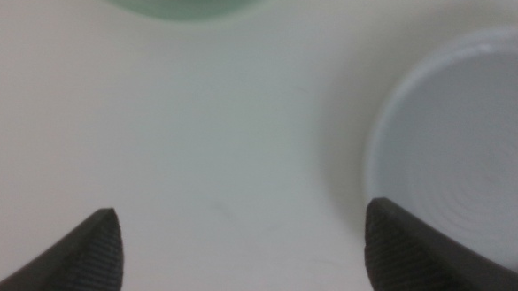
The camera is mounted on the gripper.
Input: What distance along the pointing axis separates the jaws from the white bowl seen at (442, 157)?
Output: 14.6 centimetres
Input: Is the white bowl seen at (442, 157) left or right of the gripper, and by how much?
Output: Right: 13.6 centimetres
